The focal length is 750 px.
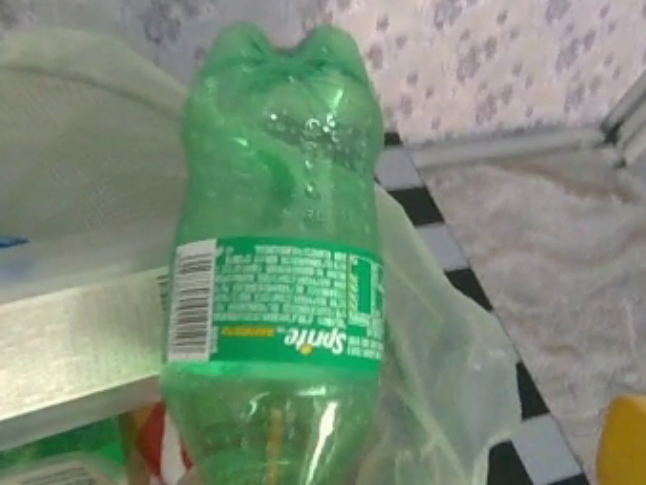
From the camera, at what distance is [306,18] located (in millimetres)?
523

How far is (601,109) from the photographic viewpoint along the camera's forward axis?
0.830m

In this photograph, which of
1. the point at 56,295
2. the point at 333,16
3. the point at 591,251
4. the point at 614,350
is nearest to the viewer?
the point at 56,295

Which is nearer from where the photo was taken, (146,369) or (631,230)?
(146,369)

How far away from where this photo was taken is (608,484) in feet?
0.329

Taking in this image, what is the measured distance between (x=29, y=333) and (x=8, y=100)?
0.313 ft

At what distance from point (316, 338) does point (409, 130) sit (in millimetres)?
543

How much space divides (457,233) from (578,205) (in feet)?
0.475

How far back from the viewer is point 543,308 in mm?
652

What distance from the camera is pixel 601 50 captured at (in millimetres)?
727

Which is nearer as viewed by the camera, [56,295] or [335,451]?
[335,451]

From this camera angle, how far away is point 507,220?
69.6 cm

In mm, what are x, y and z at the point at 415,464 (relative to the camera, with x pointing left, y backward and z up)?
(-24, -215, -60)

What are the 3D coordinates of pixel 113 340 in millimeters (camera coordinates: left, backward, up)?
(65, -230, -30)

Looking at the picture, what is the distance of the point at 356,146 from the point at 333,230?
0.094ft

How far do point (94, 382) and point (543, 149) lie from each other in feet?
2.102

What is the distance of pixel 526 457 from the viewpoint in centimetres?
51.9

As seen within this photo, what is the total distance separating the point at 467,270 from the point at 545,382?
105mm

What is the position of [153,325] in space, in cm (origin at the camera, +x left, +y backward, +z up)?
(5.4, -23.6, -2.6)

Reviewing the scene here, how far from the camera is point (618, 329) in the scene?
2.183 feet

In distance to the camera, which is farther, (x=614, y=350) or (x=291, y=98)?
(x=614, y=350)

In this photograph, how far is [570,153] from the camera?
785 millimetres

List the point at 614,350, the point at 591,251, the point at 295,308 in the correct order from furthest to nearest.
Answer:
the point at 591,251, the point at 614,350, the point at 295,308
